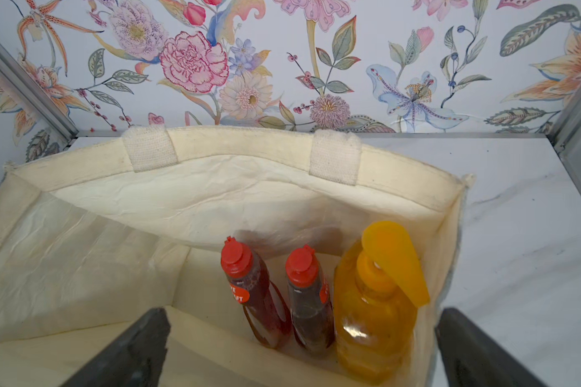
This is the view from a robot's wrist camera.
### Looking at this photo, what's the depth of the orange pump bottle @ (374, 316) in centimeters?
Approx. 23.2cm

### The gripper must shift which way to line up with the orange pump bottle @ (374, 316), left or right?
Right

